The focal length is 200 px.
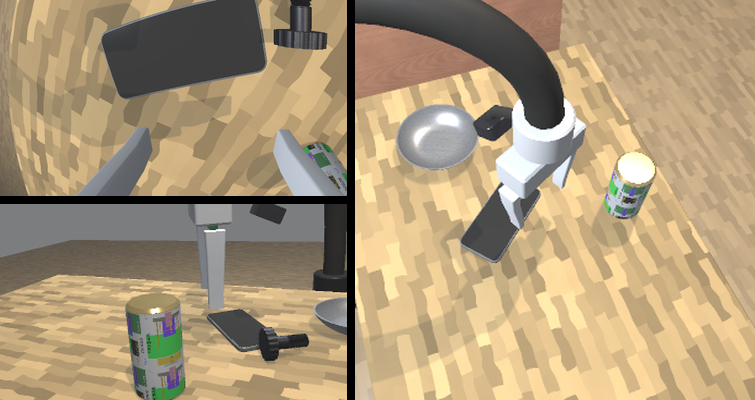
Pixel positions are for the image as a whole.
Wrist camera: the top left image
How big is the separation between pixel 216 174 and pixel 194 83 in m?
0.130

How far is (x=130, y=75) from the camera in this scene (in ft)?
0.663

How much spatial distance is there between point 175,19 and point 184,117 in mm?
104

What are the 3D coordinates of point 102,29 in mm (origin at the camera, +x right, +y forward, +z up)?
(-80, 198, 73)

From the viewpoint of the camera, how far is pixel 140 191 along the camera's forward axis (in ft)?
0.934

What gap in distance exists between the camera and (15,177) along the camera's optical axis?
1.726m

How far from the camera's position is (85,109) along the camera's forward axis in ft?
0.796

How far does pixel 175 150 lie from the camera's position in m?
0.238

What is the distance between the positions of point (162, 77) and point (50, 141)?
238 millimetres

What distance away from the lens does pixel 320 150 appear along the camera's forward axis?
177 mm

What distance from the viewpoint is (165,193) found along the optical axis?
275 mm

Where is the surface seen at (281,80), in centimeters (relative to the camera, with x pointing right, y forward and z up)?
(10.8, 17.9, 1.8)

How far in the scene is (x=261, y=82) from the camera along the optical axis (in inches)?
7.26
